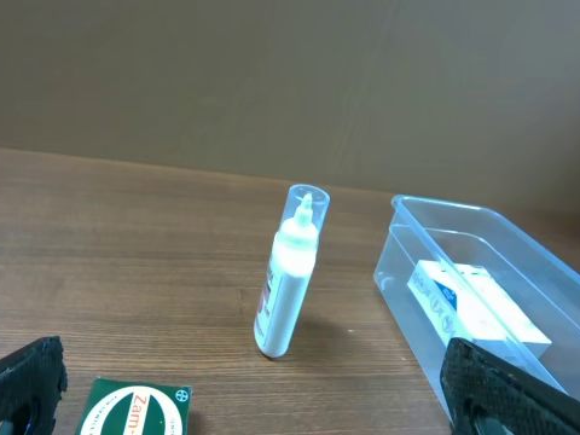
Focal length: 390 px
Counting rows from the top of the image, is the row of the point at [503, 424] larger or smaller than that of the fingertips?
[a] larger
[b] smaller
a
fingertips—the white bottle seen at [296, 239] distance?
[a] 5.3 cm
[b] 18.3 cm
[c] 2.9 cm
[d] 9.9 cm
b
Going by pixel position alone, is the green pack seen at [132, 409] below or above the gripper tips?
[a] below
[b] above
a
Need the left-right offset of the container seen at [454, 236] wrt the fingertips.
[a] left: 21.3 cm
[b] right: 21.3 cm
b
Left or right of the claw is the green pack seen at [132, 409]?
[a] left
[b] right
a
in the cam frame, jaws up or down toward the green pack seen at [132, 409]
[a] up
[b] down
b
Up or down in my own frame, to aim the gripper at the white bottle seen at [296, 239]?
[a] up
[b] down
b
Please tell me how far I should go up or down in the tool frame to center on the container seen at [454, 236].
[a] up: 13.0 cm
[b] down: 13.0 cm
b
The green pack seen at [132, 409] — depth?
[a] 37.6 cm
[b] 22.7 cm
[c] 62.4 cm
b
